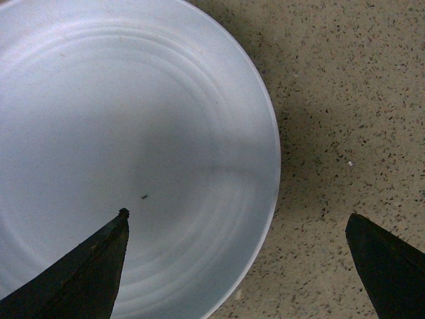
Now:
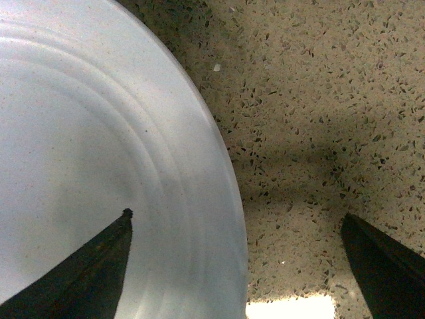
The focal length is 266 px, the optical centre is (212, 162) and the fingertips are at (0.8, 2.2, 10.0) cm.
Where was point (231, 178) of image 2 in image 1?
[277, 139]
